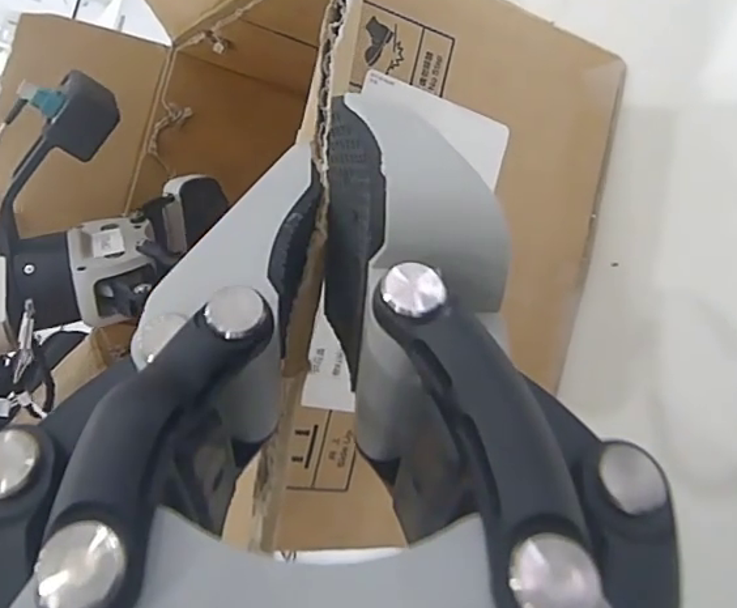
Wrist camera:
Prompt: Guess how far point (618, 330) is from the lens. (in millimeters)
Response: roughly 298 mm

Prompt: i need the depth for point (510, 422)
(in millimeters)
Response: roughly 76 mm

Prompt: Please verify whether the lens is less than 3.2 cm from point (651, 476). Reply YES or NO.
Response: NO

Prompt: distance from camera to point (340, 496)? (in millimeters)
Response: roughly 267 mm

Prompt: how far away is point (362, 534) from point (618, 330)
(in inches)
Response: roughly 5.5 in

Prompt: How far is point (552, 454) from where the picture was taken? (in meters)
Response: roughly 0.074 m

